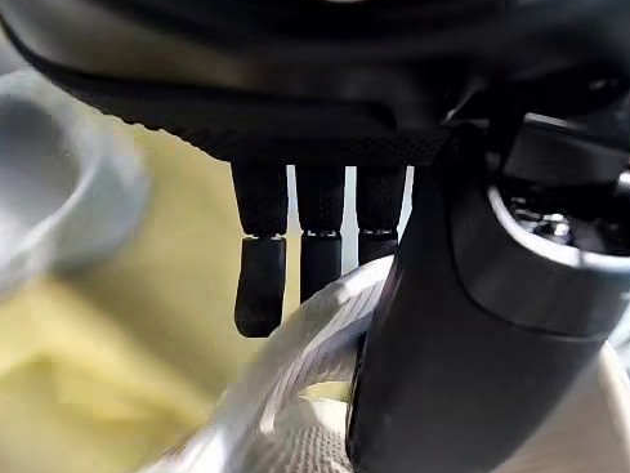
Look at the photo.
The point at (269, 114) from the point at (582, 178), distance? Give it in inches. 1.8 in
camera to the point at (582, 178) distance pls
Give it in inches. 2.0 in
Can you tell if the point at (309, 308) is closer to the camera than the point at (325, 250)? (yes/no) yes
How far into the scene is the point at (269, 114), counting from the camera? Give it in inches. 2.4 in
